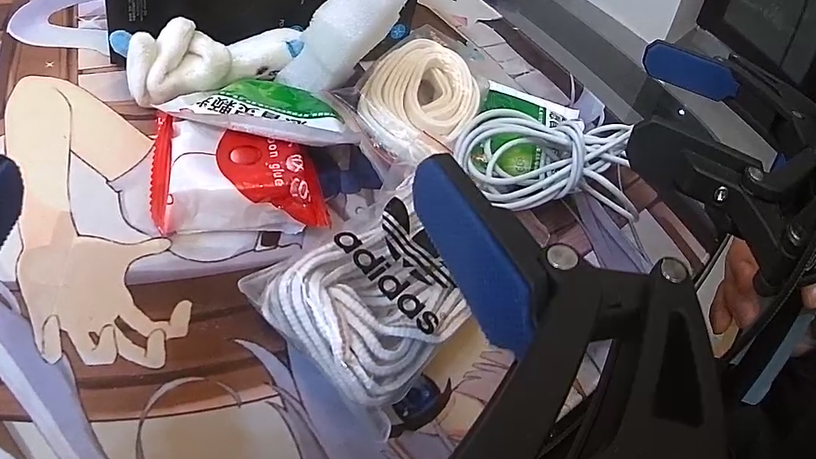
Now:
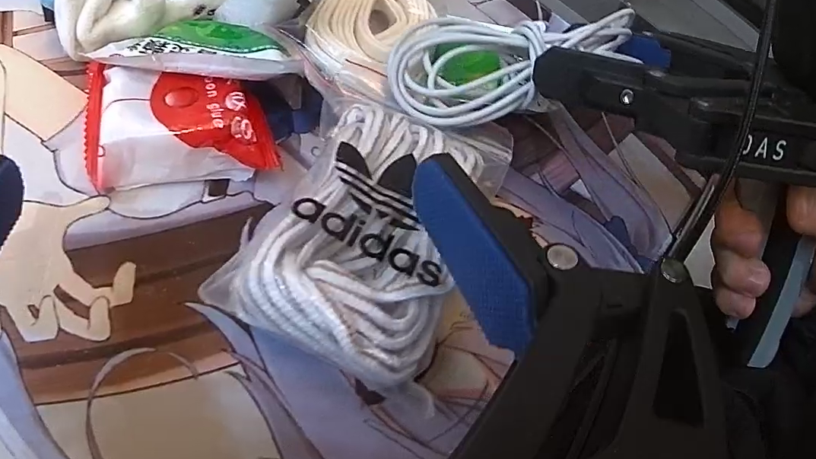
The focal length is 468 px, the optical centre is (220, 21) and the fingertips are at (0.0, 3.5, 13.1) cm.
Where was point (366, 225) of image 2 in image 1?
[390, 268]
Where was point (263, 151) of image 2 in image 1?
[315, 209]
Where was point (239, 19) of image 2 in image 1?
[298, 83]
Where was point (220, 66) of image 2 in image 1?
[284, 131]
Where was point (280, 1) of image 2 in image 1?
[339, 71]
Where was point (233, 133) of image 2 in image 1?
[291, 192]
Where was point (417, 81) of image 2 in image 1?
[478, 168]
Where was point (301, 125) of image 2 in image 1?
[348, 186]
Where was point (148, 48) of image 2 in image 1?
[216, 105]
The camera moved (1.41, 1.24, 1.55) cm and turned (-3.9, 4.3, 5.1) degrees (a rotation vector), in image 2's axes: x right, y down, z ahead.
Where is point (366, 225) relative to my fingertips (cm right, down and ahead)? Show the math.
Match in image 1: (390, 268)
Lens distortion: too large to triangulate
Depth by eye ≈ 11.7 cm
Right of the camera ≈ 4.1 cm
Down from the camera ≈ 5.7 cm
From the fingertips = (right, down, depth) - fingertips = (4.1, 5.7, 11.7) - (0.0, 3.5, 13.1) = (4.1, 2.2, -1.4) cm
If I closed now, would that point be between the fingertips? maybe
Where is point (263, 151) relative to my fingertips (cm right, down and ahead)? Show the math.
Match in image 1: (315, 209)
Lens distortion: too large to triangulate
Depth by eye ≈ 15.4 cm
Right of the camera = (x - centre x) * depth / focal length = (263 - 220) * 15.4 / 468 = 1.4 cm
Down from the camera = (y - centre y) * depth / focal length = (151 - 21) * 15.4 / 468 = 4.3 cm
From the fingertips = (right, down, depth) - fingertips = (1.4, 4.3, 15.4) - (0.0, 3.5, 13.1) = (1.4, 0.8, 2.3) cm
If I closed now, would that point be between the fingertips? no
